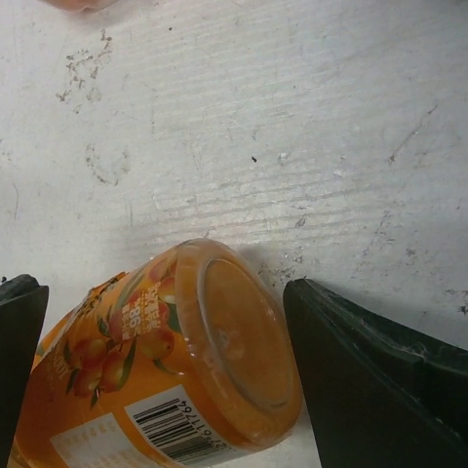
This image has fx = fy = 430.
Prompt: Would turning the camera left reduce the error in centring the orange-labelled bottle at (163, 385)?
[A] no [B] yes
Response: [B] yes

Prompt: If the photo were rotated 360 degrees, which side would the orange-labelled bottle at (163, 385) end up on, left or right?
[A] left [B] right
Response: [A] left

